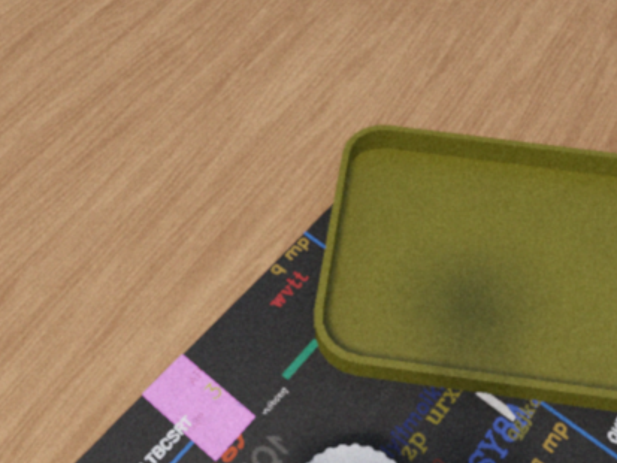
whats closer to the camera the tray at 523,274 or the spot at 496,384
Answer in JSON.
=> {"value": "spot at 496,384"}
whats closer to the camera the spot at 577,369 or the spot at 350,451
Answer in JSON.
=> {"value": "spot at 350,451"}
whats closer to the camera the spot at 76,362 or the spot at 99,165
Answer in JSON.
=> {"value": "spot at 76,362"}
